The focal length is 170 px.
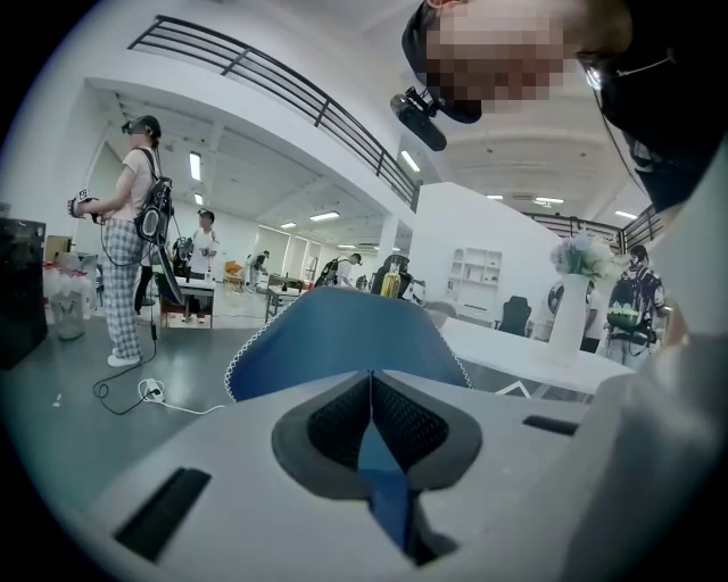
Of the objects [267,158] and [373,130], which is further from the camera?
[373,130]

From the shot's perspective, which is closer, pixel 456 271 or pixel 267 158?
pixel 267 158

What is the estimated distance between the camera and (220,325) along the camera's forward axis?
2061 millimetres

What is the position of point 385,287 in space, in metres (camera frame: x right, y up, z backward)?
(0.059, 0.000, -0.562)

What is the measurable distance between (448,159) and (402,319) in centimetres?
715.7

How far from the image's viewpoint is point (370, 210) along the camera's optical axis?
3.966m

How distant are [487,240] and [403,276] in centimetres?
256.3

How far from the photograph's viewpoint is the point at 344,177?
235.5cm

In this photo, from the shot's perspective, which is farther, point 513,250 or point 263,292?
point 263,292

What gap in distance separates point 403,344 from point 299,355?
18.3 cm

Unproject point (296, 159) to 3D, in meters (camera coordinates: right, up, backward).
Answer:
(-1.098, 1.978, -2.183)

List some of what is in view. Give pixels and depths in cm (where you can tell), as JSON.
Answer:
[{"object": "person", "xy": [132, 233]}, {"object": "chair", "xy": [336, 340], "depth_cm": 28.6}]

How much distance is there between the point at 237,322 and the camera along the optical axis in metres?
2.399

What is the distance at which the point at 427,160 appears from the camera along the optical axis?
4387mm

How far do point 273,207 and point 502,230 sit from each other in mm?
5698

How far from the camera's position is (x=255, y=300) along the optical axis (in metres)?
3.991

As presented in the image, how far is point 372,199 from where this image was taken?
2949 mm

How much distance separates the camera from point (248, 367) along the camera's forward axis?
0.231 m
